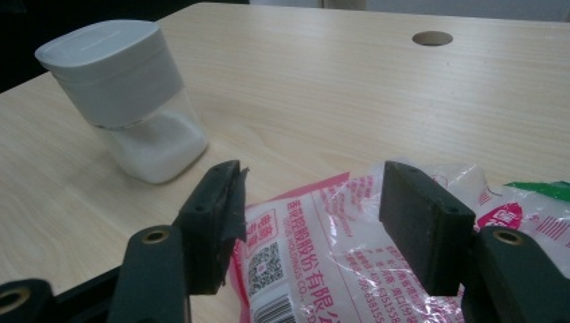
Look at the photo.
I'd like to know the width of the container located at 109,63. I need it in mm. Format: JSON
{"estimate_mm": 78}

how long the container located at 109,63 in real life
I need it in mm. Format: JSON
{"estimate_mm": 138}

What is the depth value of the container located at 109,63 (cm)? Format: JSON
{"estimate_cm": 18.8}

